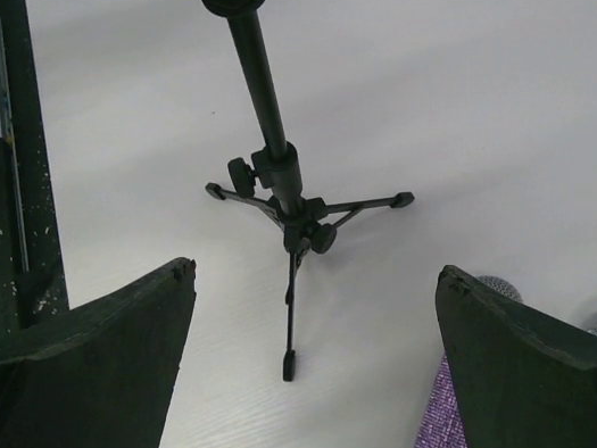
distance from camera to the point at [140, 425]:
4 inches
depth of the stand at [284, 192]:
10 inches
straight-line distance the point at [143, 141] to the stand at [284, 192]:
9 inches
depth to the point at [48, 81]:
19 inches
